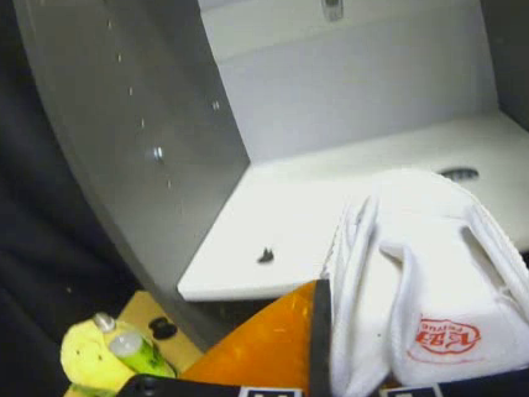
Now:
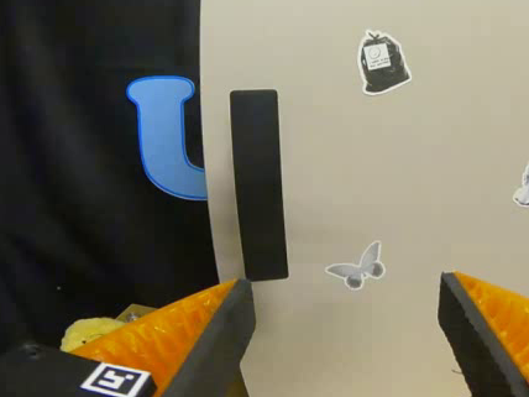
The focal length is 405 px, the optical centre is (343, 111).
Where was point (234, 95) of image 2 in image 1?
moved
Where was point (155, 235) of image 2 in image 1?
hidden
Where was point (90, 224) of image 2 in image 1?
[68, 215]
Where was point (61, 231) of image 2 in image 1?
[45, 231]
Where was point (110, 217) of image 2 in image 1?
[83, 202]
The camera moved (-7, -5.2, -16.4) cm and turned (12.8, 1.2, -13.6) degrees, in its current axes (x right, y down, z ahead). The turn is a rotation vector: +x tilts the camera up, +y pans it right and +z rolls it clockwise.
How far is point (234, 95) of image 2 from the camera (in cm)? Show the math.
In image 1: it moved, so can't triangulate
Estimated depth ~ 26.9 cm
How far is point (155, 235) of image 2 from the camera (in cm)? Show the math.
In image 1: hidden, so can't triangulate
Estimated depth ~ 82.5 cm
